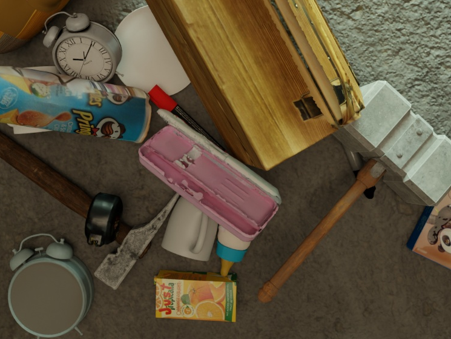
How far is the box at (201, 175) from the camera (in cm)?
73.3
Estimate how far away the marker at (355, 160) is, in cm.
79.5
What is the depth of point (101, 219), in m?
0.748
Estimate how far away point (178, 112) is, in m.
0.795
